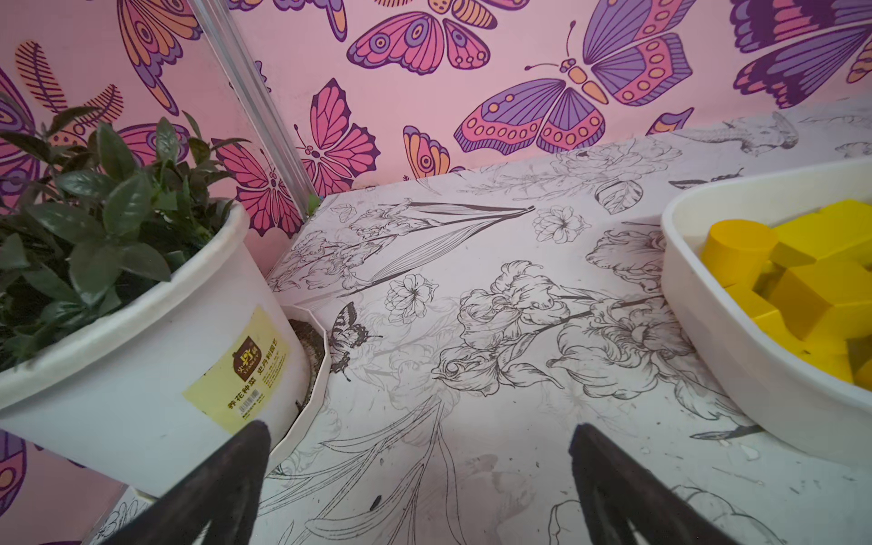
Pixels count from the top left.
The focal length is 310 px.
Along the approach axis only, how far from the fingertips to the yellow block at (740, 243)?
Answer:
103 millimetres
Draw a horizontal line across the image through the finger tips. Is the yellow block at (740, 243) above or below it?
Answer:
above
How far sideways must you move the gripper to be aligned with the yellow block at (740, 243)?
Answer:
right by 187 millimetres
